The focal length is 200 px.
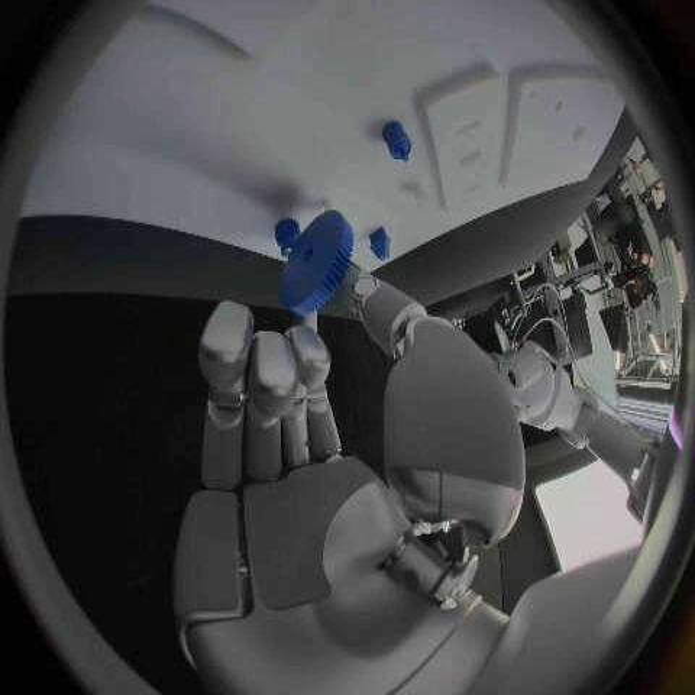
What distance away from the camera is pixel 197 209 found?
0.10 metres

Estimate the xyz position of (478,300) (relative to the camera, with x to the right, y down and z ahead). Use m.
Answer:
(0.940, -0.255, 1.128)

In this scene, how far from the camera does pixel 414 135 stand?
92 millimetres

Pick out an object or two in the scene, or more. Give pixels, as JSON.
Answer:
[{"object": "small blue toothed gear", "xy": [317, 261]}]

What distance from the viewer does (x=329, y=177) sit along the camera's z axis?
4.61 inches

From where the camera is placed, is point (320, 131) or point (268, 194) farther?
point (268, 194)

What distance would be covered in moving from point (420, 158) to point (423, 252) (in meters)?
0.18

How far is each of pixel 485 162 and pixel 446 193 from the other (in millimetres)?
43

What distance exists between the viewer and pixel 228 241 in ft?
0.46

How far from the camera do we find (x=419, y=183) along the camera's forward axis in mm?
134

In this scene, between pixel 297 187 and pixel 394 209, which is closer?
pixel 297 187

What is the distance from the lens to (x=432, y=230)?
0.681 ft

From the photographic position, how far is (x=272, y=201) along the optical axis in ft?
0.40

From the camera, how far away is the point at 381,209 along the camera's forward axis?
15.9cm

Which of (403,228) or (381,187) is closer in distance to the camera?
(381,187)

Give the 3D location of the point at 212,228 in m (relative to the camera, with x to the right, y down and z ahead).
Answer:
(-0.100, -0.074, 0.122)

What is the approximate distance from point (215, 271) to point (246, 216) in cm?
8.8

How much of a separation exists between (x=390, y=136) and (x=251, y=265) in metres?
0.17
